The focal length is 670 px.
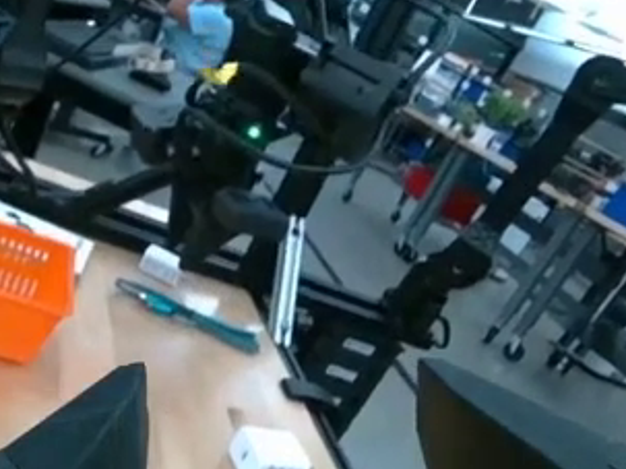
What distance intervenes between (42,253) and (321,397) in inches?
11.07

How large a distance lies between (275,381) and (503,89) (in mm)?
4556

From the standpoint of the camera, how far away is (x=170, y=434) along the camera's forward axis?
46.5cm

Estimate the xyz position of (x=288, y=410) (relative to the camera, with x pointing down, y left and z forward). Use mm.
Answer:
(155, 23, 585)

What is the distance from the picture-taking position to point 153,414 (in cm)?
47.7

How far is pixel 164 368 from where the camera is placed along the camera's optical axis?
54.0 centimetres

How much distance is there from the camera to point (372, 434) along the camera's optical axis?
2.51m

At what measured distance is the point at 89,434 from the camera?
7.4 centimetres

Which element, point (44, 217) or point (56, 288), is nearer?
point (56, 288)

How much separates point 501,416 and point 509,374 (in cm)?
386.6

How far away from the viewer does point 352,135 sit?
0.50 meters

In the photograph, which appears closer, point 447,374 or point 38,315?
point 447,374

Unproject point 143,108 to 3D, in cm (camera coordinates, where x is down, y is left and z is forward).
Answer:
(-10.0, 13.6, 52.4)

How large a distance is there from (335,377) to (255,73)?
47.6 cm

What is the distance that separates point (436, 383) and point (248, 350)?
563mm

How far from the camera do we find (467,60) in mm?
4923

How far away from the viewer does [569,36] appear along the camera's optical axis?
4.85 meters

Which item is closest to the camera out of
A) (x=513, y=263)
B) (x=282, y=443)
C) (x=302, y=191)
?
(x=282, y=443)

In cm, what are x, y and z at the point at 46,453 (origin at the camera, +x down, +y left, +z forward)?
(2.4, 2.9, 6.9)

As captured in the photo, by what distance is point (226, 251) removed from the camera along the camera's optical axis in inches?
31.85

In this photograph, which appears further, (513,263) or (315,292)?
(513,263)

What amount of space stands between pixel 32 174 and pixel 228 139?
28.2cm

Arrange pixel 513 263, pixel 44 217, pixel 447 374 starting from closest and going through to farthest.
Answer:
pixel 447 374 → pixel 44 217 → pixel 513 263
